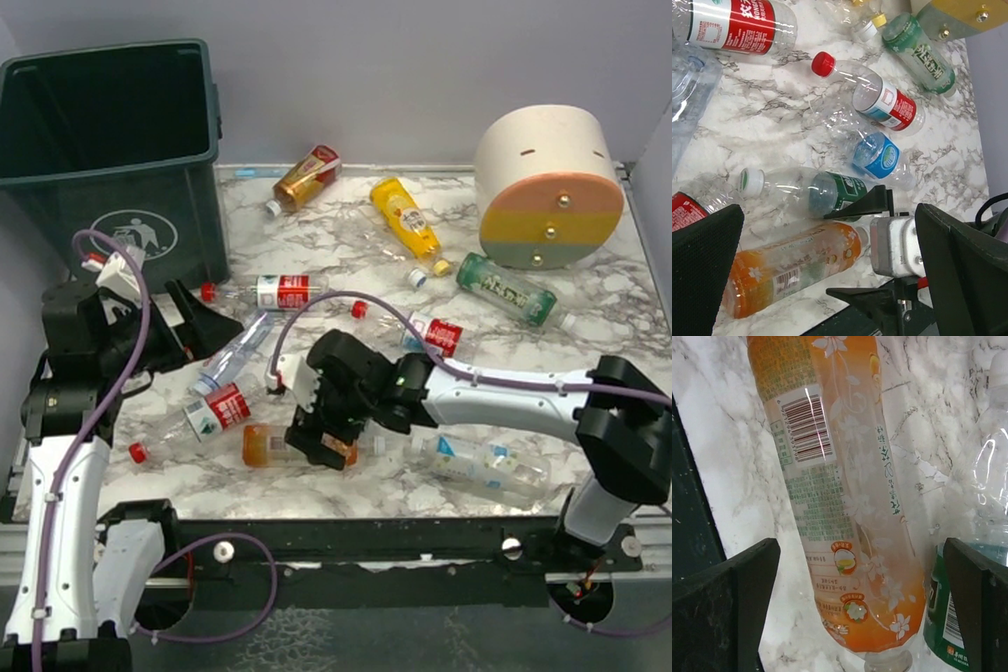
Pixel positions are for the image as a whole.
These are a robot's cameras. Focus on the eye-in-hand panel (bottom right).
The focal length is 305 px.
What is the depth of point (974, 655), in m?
0.106
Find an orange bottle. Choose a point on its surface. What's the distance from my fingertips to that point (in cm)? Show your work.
Where the fingertips would meet: at (859, 543), depth ≈ 14.9 cm
Orange bottle: at (843, 497), depth ≈ 14.1 cm
Ahead = object depth - fingertip depth = 14.1 - 14.9 = -0.8 cm
Right of the fingertips ≈ -0.7 cm
Down from the fingertips ≈ -2.2 cm
Distance = √(ahead² + right² + down²) = √((-0.8)² + (-0.7)² + (-2.2)²) = 2.4 cm
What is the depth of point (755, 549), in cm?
12.7
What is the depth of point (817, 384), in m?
0.131
